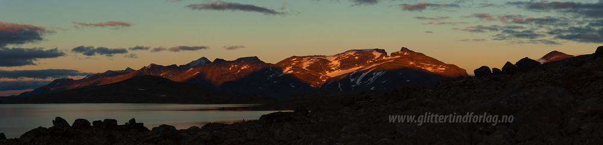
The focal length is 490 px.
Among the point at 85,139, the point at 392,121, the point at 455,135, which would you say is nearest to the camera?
the point at 455,135

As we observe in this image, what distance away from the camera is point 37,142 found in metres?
43.2

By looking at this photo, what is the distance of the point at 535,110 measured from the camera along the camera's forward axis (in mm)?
21328

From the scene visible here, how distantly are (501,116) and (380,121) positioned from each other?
32.4 ft

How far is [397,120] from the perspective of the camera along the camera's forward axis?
31.4 metres

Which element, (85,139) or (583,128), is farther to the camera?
(85,139)

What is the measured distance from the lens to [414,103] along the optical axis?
34.4 m

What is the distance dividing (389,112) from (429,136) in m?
11.9

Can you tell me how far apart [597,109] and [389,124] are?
41.4 feet

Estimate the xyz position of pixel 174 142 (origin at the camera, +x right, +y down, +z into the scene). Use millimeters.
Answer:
(-8651, 4808, 33438)

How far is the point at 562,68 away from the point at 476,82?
593cm

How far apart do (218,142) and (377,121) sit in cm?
1055

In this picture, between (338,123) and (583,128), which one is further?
(338,123)

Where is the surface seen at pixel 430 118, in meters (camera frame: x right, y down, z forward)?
(7.54, 2.68, 28.73)

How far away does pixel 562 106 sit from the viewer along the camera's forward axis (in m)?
21.8

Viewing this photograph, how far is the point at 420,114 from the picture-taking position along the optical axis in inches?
1236

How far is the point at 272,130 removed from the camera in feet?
113

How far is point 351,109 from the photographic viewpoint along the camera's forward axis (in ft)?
135

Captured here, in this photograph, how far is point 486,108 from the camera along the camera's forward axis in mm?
24578

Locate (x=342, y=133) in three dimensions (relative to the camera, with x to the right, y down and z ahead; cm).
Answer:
(249, 367, 2959)

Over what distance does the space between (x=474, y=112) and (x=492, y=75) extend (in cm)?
1645

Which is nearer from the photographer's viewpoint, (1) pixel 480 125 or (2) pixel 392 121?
(1) pixel 480 125

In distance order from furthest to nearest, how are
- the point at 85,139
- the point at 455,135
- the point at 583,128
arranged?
the point at 85,139 → the point at 455,135 → the point at 583,128
